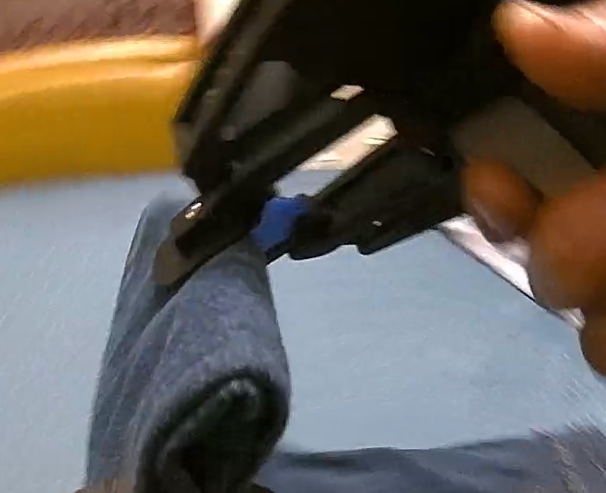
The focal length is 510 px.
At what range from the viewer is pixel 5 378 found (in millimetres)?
521

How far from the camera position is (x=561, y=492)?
1.285 feet

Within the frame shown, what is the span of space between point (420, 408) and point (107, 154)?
140.7cm

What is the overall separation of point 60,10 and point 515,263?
11.358 feet

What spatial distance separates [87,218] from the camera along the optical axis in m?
1.203

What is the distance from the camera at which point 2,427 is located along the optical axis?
435 millimetres

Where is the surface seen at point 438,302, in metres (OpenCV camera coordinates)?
(0.226, 0.085, 0.816)

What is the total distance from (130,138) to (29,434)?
133.1 centimetres

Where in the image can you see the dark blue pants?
[195, 357]

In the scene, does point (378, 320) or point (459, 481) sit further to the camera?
point (378, 320)

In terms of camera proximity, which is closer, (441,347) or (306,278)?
(441,347)

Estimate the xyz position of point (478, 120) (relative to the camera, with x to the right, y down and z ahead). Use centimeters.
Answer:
(4.9, -3.5, 13.1)

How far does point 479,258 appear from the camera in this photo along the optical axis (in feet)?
3.265

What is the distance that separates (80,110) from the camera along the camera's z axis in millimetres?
1497

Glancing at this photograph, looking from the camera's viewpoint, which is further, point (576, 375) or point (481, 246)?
point (481, 246)

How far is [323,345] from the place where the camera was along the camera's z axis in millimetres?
660

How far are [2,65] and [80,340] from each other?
51.45 inches

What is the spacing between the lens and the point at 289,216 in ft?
0.761
